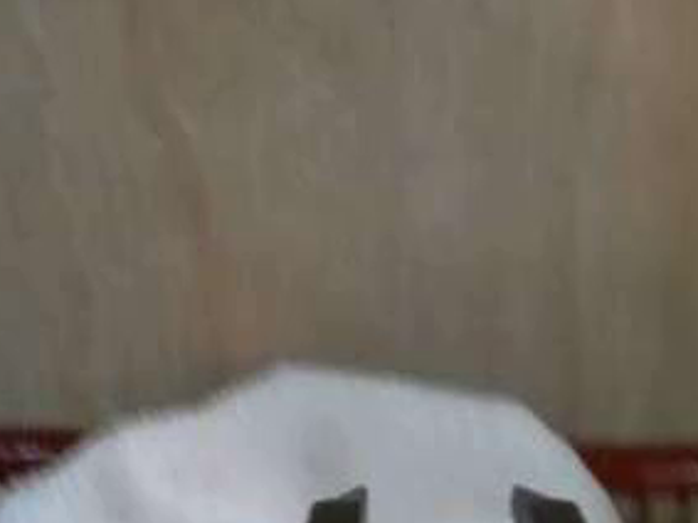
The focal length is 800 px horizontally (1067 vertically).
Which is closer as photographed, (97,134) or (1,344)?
(97,134)

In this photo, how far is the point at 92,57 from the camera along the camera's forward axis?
13.03 inches

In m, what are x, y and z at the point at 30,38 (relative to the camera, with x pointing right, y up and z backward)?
(-0.127, 0.067, -0.329)

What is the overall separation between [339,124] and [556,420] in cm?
16.2

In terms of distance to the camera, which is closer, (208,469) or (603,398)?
(208,469)

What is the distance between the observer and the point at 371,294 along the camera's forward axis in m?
0.372

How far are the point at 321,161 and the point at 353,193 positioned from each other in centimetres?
1.8

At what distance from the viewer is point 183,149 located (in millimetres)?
346

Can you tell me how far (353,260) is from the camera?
0.364 meters

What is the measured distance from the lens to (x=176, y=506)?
1.055 ft

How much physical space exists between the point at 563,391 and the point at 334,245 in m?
0.128

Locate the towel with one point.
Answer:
(225, 511)

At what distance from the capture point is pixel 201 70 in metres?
0.330

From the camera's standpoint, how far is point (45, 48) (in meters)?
0.331

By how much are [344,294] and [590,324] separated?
117mm

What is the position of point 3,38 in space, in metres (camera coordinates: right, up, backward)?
(-0.138, 0.068, -0.330)

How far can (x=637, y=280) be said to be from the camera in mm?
358
